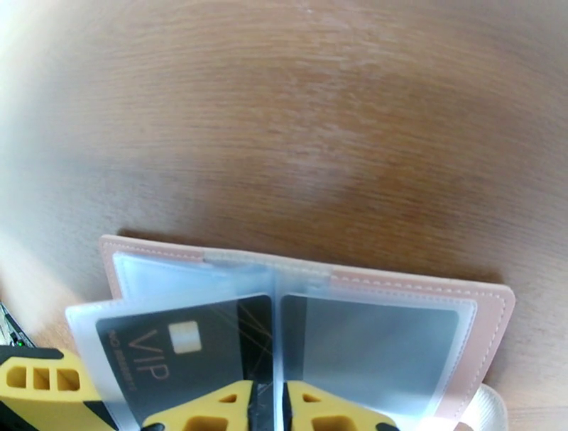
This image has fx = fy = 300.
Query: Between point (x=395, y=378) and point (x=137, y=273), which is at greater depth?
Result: Point (x=137, y=273).
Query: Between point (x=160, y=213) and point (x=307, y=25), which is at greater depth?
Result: Point (x=160, y=213).
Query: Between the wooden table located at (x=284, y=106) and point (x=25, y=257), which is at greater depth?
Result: Point (x=25, y=257).
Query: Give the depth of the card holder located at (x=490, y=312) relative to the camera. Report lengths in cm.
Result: 7.1 cm.
